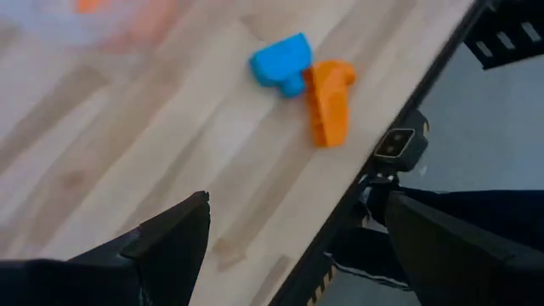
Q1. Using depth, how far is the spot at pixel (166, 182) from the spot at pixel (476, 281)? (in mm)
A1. 279 mm.

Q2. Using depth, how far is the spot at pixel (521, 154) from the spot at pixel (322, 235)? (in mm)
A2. 1806 mm.

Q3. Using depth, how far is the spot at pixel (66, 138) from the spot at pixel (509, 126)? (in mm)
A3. 1968 mm.

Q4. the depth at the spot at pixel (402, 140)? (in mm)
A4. 320 mm.

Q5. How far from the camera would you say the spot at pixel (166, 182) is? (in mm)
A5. 291 mm.

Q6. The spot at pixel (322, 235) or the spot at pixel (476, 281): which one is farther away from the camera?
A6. The spot at pixel (322, 235).

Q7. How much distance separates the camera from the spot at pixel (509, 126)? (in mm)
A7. 1516 mm.

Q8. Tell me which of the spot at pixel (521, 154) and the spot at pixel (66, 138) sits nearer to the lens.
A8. The spot at pixel (66, 138).

